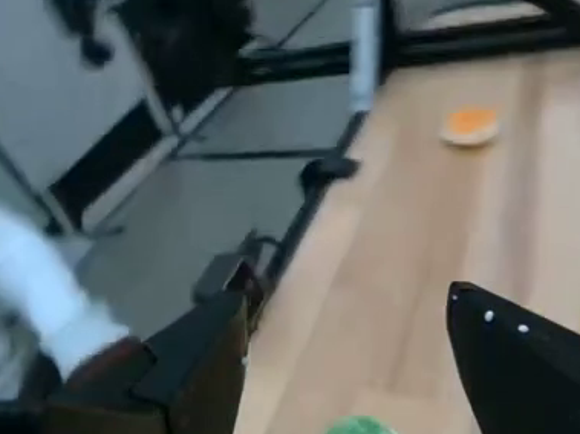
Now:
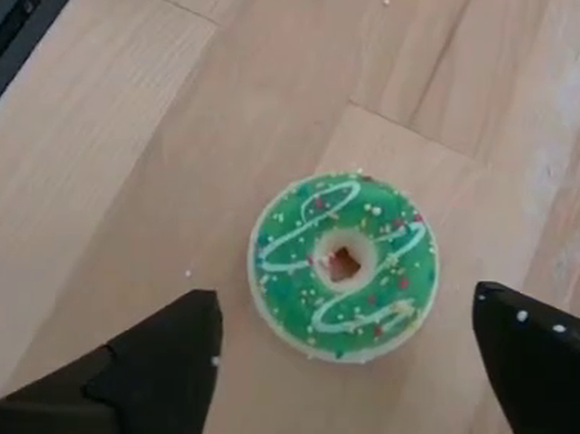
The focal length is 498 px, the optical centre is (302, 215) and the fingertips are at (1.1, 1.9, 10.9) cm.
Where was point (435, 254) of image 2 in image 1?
out of view
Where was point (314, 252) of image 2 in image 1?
out of view
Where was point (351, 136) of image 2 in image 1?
[362, 402]
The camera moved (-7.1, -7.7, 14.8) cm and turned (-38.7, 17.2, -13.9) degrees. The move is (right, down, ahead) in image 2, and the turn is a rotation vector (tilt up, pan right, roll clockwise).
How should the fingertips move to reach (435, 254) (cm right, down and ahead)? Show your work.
In image 1: out of view, so can't triangulate
Depth by eye ≈ 12.1 cm
Right of the camera = (x - centre x) · depth / focal length = (435 - 302) · 12.1 / 498 = 3.2 cm
Down from the camera = (y - centre y) · depth / focal length = (254 - 215) · 12.1 / 498 = 0.9 cm
From the fingertips = (right, down, depth) - fingertips = (3.2, 0.9, 12.1) - (1.1, 1.9, 10.9) = (2.1, -1.0, 1.2) cm
Is that point where the fingertips would close? maybe
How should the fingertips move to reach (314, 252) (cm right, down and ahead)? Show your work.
In image 1: out of view, so can't triangulate
Depth by eye ≈ 11.6 cm
Right of the camera = (x - centre x) · depth / focal length = (314 - 302) · 11.6 / 498 = 0.3 cm
Down from the camera = (y - centre y) · depth / focal length = (252 - 215) · 11.6 / 498 = 0.9 cm
From the fingertips = (right, down, depth) - fingertips = (0.3, 0.9, 11.6) - (1.1, 1.9, 10.9) = (-0.8, -1.0, 0.7) cm
Is that point where the fingertips would close? maybe
